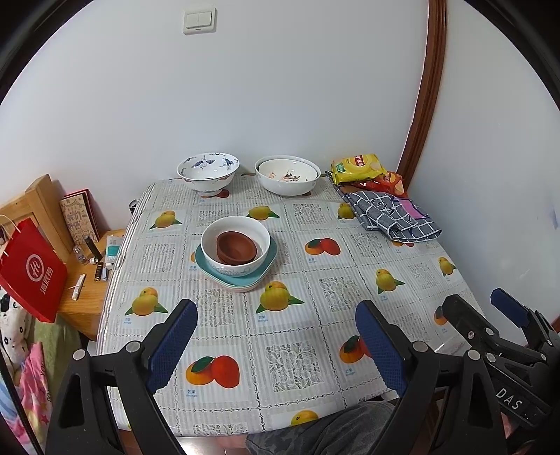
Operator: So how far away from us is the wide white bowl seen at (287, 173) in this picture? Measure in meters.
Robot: 0.673 m
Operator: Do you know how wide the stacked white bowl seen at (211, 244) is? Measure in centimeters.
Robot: 12.0 cm
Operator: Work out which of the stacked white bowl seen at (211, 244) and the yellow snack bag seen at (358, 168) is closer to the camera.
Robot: the stacked white bowl
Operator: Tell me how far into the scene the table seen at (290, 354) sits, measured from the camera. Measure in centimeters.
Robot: 30.3 cm
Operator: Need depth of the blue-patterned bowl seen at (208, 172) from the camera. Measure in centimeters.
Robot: 61.9 cm
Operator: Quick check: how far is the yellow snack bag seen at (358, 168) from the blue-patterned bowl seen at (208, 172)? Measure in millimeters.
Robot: 476 mm
